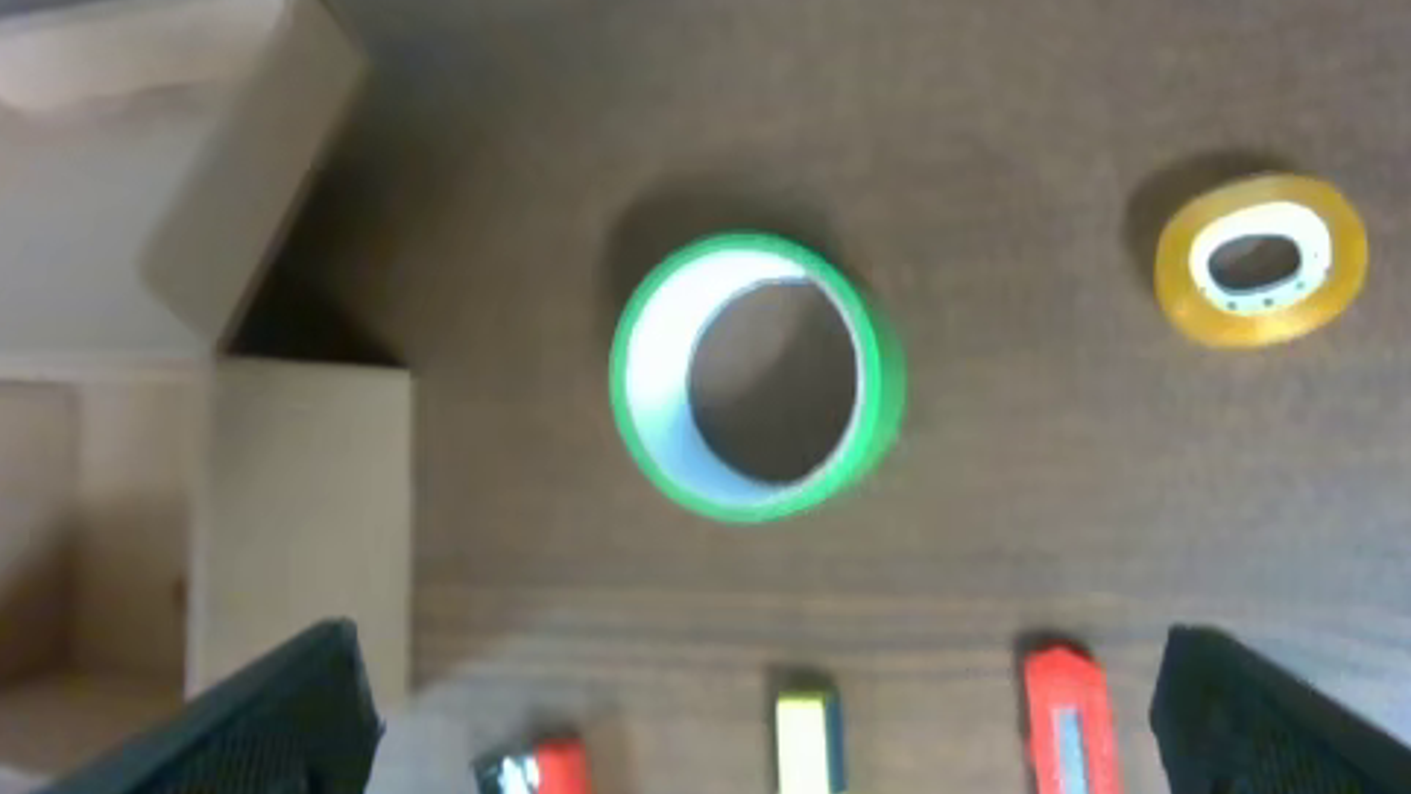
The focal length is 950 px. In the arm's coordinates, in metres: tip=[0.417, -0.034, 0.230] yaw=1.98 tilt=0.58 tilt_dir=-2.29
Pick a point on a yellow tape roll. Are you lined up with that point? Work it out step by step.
Yellow tape roll: pixel (1269, 206)
Going straight down, the gripper lands at: (965, 485)
Error right in the image ≈ 0.094 m
Error up in the image ≈ 0.088 m
Image right, in the arm's axes = (cos(yaw), sin(yaw)) = (cos(1.98), sin(1.98)) = (-0.398, 0.917)
Image up, in the arm's axes = (-sin(yaw), cos(yaw)) = (-0.917, -0.398)
Move = error right * image right + error up * image up = 0.094 * (-0.398, 0.917) + 0.088 * (-0.917, -0.398) = (-0.118, 0.051) m
New position = tip + move = (0.417, -0.034) + (-0.118, 0.051) = (0.299, 0.017) m
Length of the move = sqrt((-0.118)^2 + 0.051^2) = 0.129 m
Lined up (within 0.02 m)? 0.129 >= 0.02, so no
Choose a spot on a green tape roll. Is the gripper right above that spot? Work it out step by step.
Green tape roll: pixel (724, 265)
Going straight down, the gripper lands at: (965, 485)
Error right in the image ≈ -0.074 m
Error up in the image ≈ 0.073 m
Image right, in the arm's axes = (cos(yaw), sin(yaw)) = (cos(1.98), sin(1.98)) = (-0.398, 0.917)
Image up, in the arm's axes = (-sin(yaw), cos(yaw)) = (-0.917, -0.398)
Move = error right * image right + error up * image up = -0.074 * (-0.398, 0.917) + 0.073 * (-0.917, -0.398) = (-0.037, -0.097) m
New position = tip + move = (0.417, -0.034) + (-0.037, -0.097) = (0.380, -0.131) m
Length of the move = sqrt((-0.037)^2 + (-0.097)^2) = 0.104 m
Lined up (within 0.02 m)? 0.104 >= 0.02, so no
